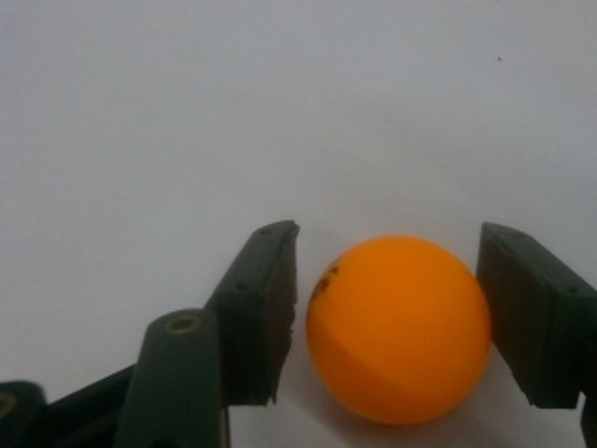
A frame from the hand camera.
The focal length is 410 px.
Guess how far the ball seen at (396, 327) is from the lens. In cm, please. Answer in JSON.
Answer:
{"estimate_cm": 7.6}
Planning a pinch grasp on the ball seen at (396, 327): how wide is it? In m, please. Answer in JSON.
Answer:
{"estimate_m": 0.037}
